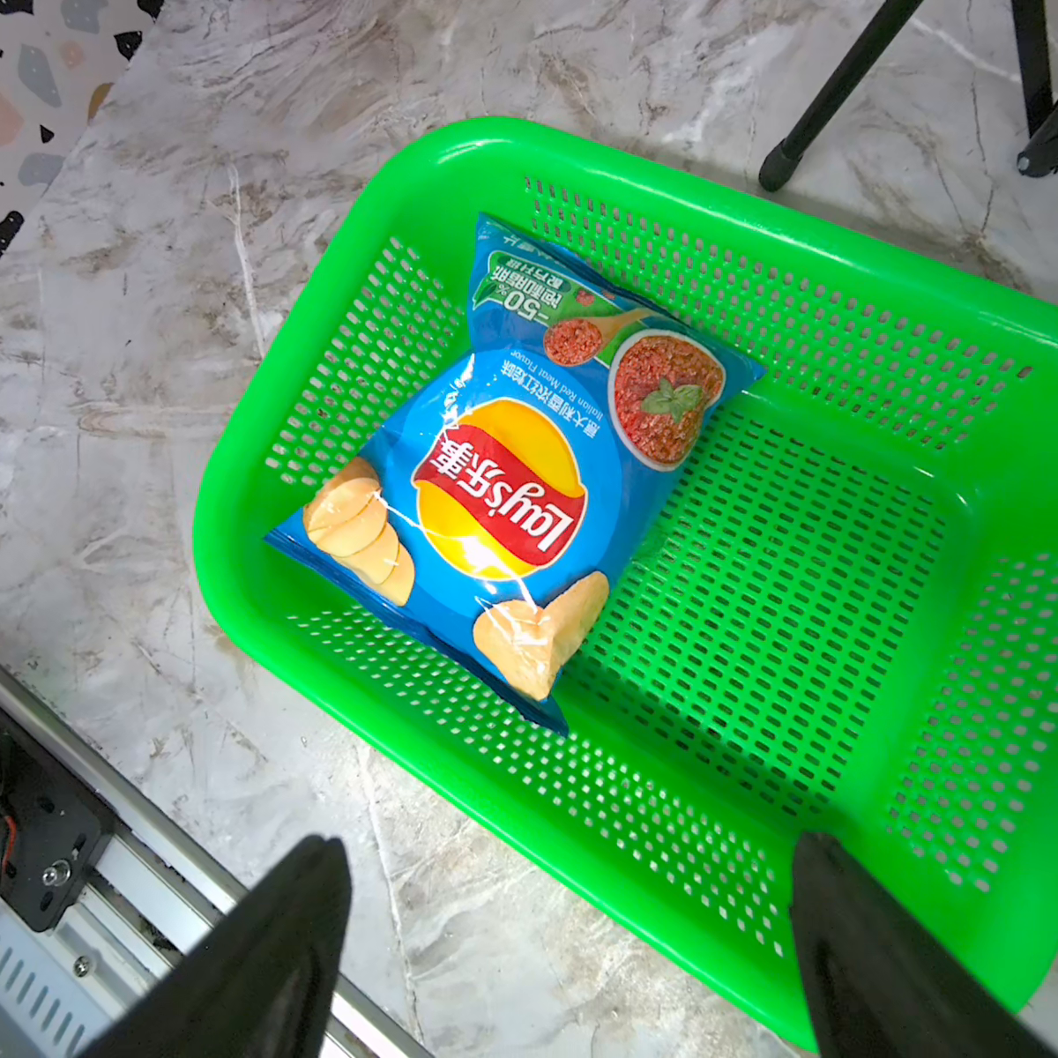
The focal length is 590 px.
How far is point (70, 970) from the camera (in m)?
0.35
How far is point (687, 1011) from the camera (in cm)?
28.9
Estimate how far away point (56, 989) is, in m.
0.35
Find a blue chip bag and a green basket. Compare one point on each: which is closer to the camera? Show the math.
Blue chip bag: pixel (479, 526), depth ≈ 26.6 cm
Green basket: pixel (873, 659), depth ≈ 29.9 cm
Compare the depths: 26.6 < 29.9
Closer: blue chip bag
